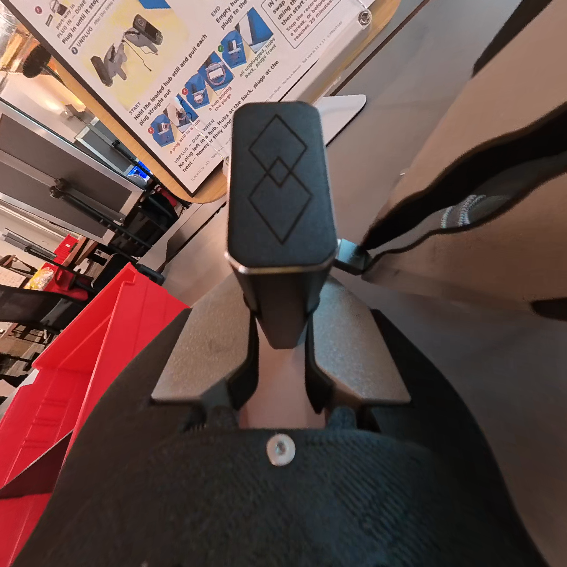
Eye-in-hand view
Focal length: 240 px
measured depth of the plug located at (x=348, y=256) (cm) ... 11.2
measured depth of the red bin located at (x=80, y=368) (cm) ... 33.3
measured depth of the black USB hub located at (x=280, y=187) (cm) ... 5.5
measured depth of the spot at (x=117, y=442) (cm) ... 5.4
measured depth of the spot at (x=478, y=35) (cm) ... 26.1
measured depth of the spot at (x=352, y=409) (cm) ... 6.4
